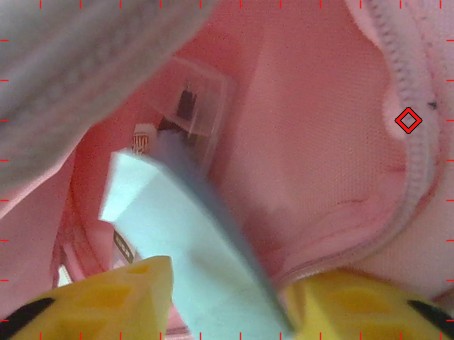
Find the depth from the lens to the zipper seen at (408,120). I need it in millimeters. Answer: approximately 68 millimeters
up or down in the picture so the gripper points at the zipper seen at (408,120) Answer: up
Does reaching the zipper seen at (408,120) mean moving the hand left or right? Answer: right
